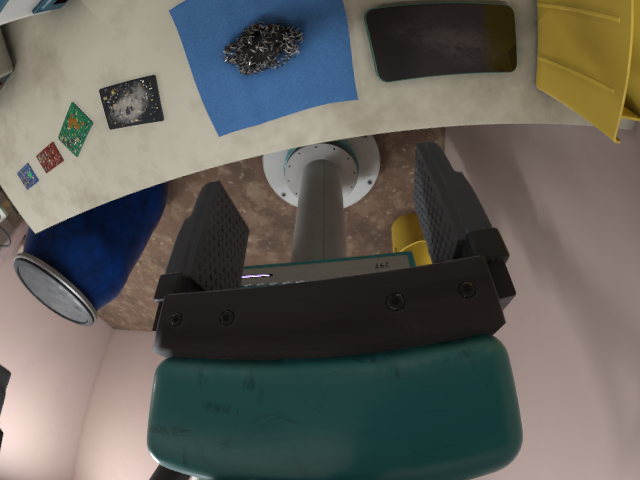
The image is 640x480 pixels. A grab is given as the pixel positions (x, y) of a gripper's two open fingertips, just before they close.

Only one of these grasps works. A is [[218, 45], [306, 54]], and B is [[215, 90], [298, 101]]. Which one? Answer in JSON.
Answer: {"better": "A", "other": "misses"}

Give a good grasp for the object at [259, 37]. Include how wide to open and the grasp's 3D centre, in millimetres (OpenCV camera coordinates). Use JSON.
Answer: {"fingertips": [[238, 19], [292, 73]], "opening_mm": 71, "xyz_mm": [-47, -169, 198]}

